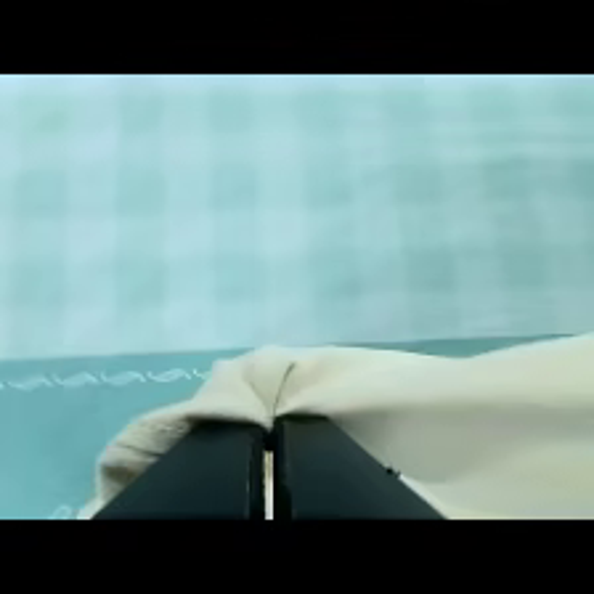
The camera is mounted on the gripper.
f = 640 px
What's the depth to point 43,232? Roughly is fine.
The camera is 0.51m from point 43,232.
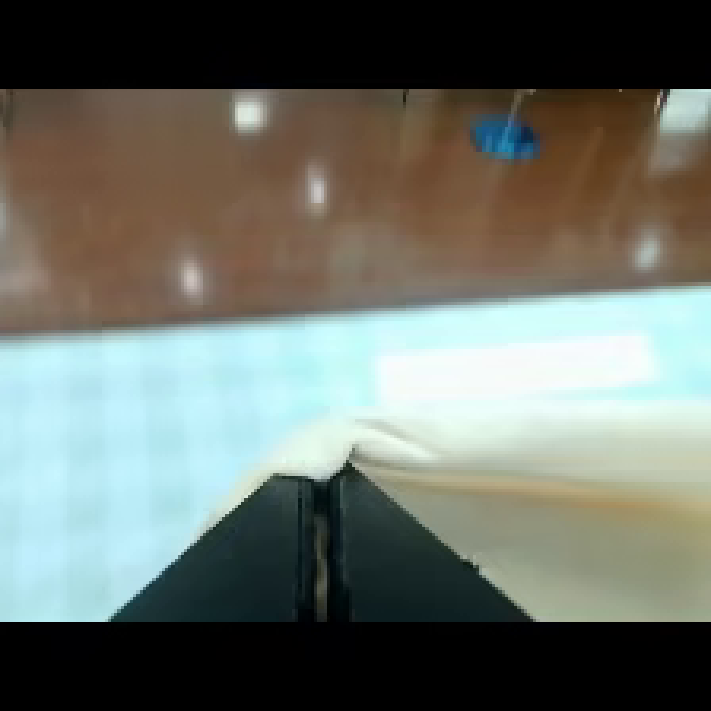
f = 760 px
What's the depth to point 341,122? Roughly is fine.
The camera is 1.13m from point 341,122.
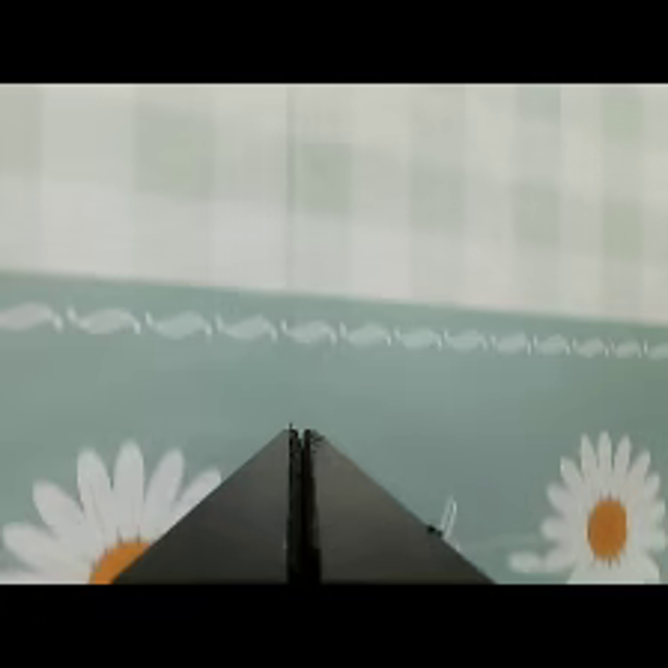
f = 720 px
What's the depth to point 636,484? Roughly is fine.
The camera is 0.48m from point 636,484.
